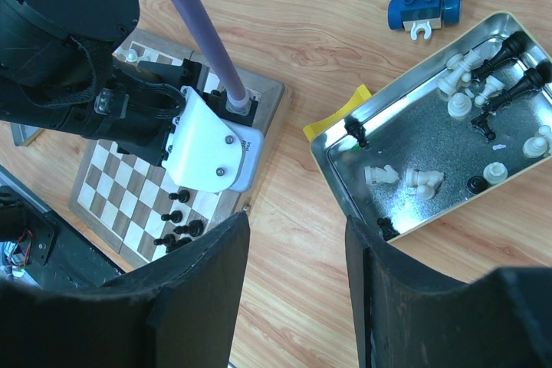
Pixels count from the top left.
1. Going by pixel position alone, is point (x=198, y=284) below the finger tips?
Yes.
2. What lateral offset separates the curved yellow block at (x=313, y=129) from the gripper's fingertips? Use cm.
Right by 1.0 centimeters.
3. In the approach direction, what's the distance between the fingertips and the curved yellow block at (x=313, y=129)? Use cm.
17.1 centimeters.
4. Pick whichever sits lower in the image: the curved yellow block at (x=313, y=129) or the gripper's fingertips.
The gripper's fingertips.
